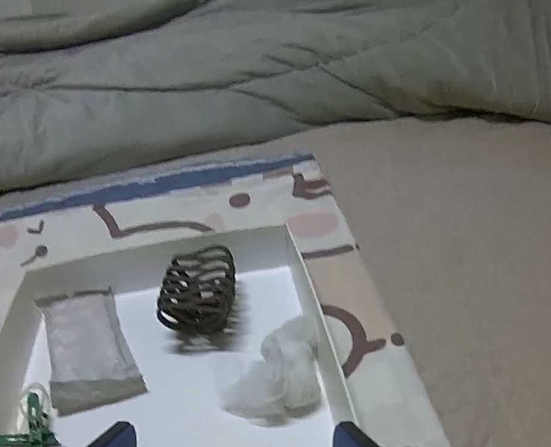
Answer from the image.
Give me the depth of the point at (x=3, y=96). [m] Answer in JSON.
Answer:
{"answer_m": 0.727}
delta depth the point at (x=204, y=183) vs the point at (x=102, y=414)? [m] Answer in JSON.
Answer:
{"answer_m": 0.270}
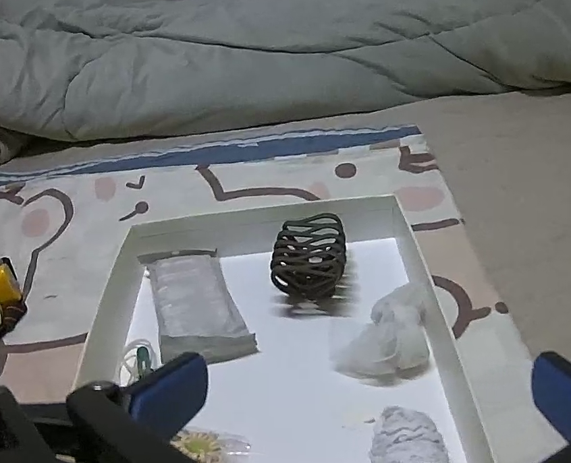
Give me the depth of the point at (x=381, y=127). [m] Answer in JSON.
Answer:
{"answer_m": 0.702}
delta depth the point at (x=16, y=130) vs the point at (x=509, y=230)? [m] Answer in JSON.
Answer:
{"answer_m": 0.275}
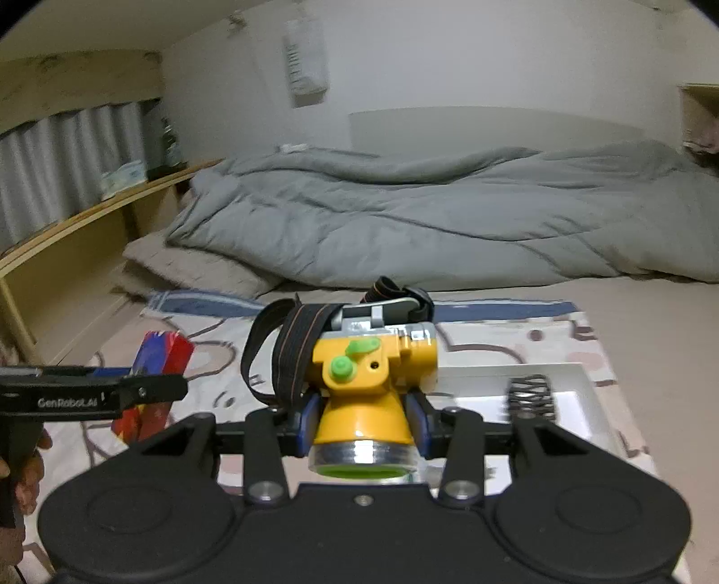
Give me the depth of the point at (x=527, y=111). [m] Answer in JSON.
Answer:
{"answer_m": 0.912}
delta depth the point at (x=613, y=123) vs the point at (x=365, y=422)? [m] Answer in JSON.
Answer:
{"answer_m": 0.722}
